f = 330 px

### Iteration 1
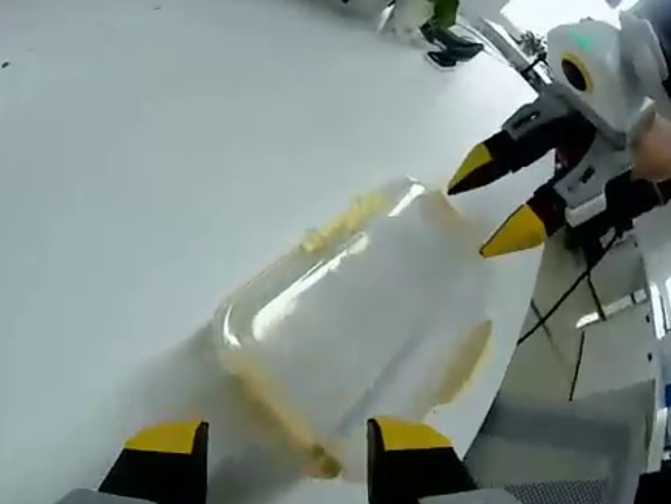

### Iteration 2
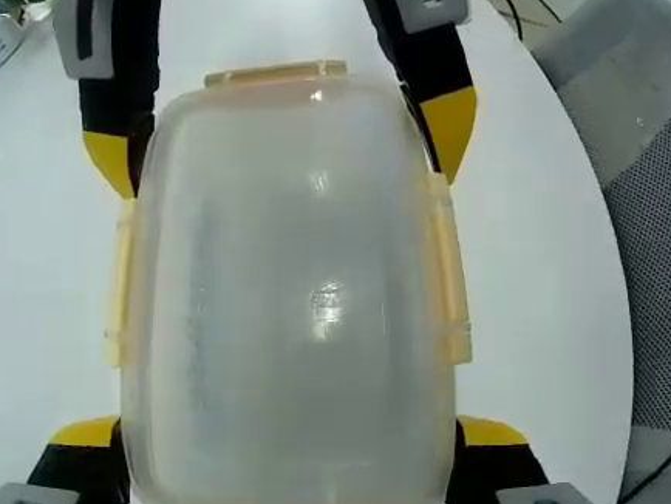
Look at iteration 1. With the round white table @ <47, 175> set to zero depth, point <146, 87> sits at 2.7 inches.
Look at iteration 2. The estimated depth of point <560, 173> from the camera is 7.6 inches.
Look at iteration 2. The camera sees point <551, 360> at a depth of 6.0 inches.
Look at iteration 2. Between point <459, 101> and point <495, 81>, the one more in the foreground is point <459, 101>.
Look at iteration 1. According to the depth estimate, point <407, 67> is 18.9 inches from the camera.
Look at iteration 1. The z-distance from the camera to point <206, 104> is 9.9 inches.
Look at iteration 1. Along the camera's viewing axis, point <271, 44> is 13.3 inches out.
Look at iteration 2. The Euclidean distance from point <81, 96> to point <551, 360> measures 10.1 inches.
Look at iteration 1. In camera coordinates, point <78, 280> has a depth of 5.9 inches.
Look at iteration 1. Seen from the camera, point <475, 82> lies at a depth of 25.3 inches.
